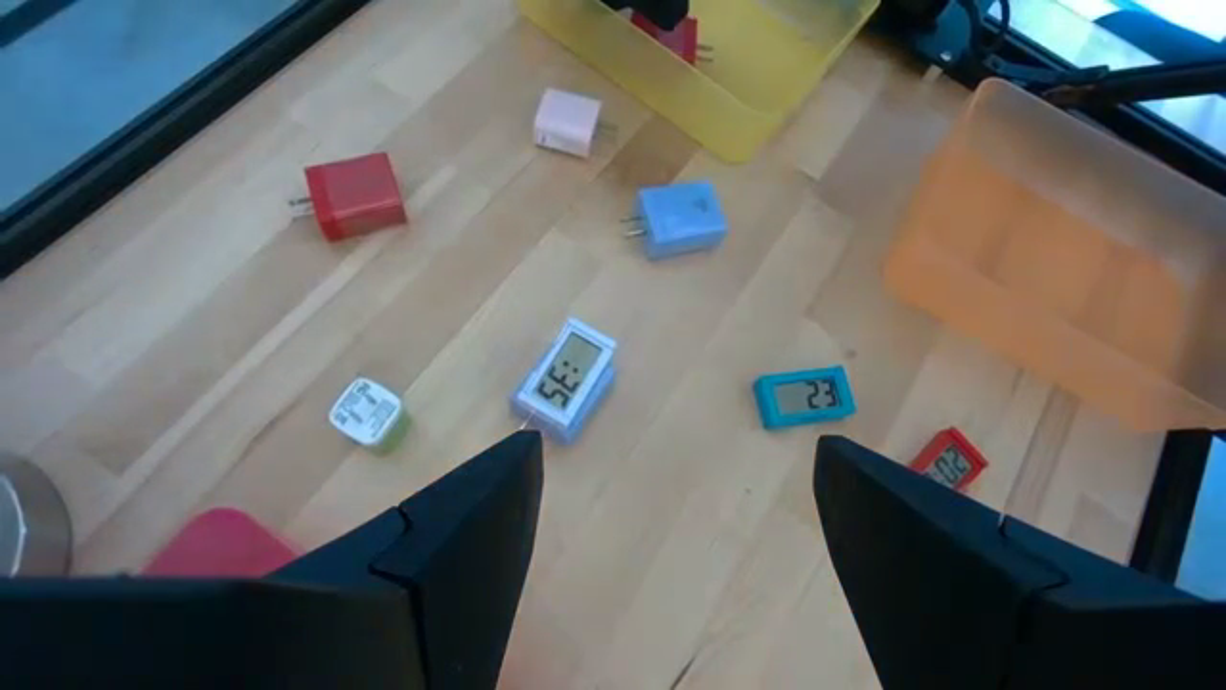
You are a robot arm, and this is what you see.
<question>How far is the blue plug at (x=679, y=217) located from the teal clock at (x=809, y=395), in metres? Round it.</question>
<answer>0.15</answer>
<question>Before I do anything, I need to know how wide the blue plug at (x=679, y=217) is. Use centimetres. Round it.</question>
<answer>6</answer>
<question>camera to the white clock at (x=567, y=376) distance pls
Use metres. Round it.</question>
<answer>0.37</answer>
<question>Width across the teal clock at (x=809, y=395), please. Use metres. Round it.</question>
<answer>0.04</answer>
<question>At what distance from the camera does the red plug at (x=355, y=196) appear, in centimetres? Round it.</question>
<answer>41</answer>
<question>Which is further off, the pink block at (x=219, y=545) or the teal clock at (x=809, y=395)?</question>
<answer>teal clock</answer>
